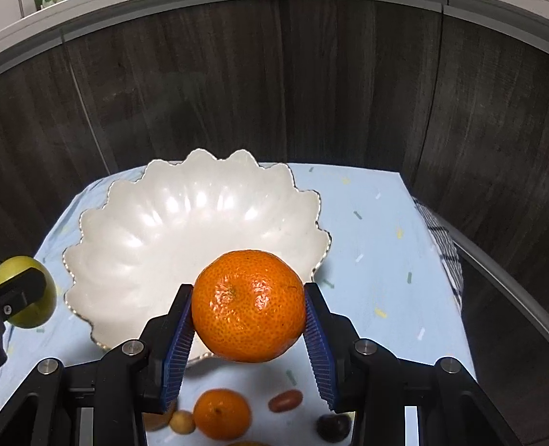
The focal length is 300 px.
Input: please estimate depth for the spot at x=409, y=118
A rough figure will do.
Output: 409 millimetres
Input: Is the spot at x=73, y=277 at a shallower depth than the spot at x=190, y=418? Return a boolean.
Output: false
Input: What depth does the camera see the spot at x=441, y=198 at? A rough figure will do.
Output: 419 millimetres
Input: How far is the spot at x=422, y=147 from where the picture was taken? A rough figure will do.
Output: 412 millimetres
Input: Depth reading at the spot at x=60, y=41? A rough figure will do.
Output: 334 millimetres
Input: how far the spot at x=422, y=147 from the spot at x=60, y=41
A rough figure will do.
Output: 628 millimetres
